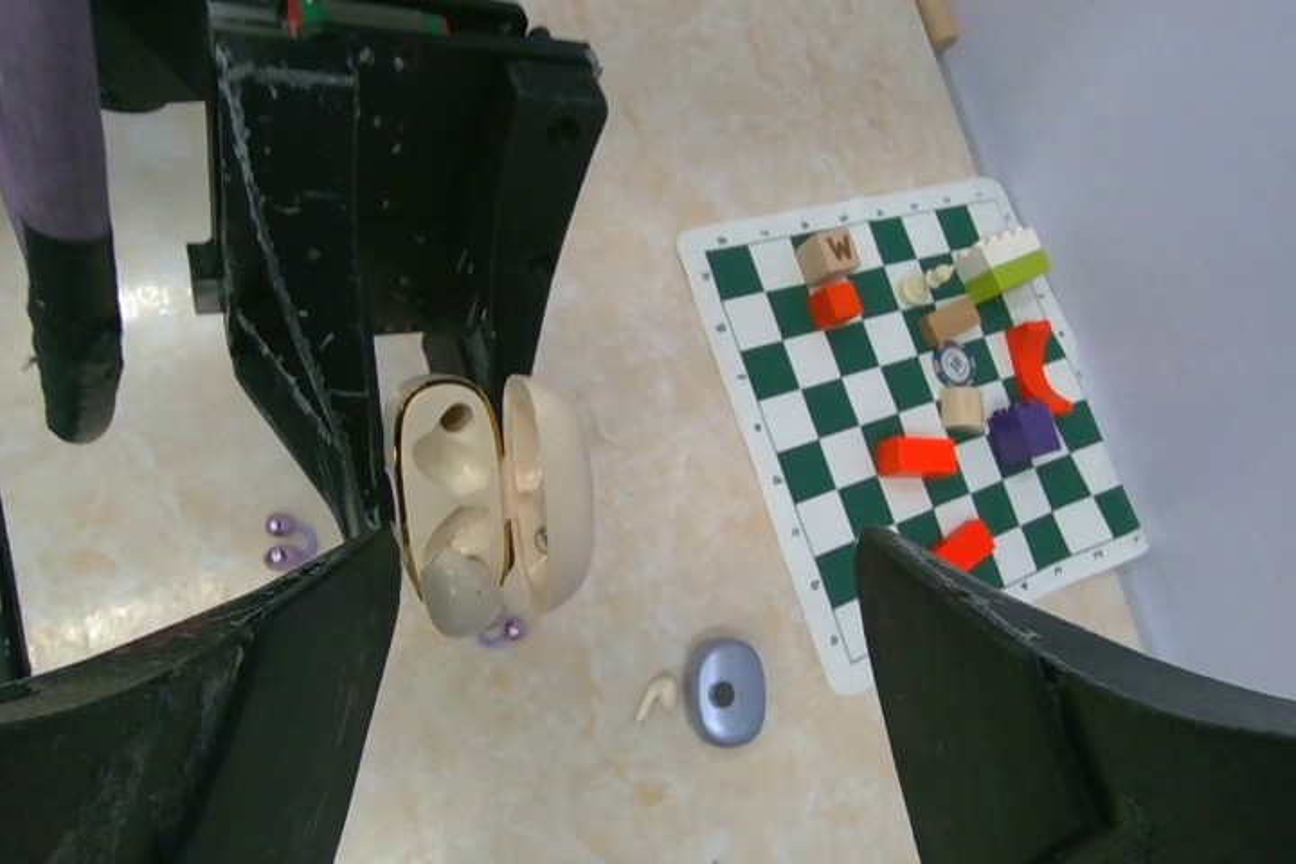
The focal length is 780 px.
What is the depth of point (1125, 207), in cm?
59.4
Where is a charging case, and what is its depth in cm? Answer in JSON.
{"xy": [492, 486], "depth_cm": 17.2}
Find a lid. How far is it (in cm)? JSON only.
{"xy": [549, 486], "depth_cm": 16.3}
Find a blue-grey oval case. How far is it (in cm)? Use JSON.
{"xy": [724, 670], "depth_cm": 45.8}
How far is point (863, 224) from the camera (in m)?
0.60
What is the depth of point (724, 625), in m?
0.49
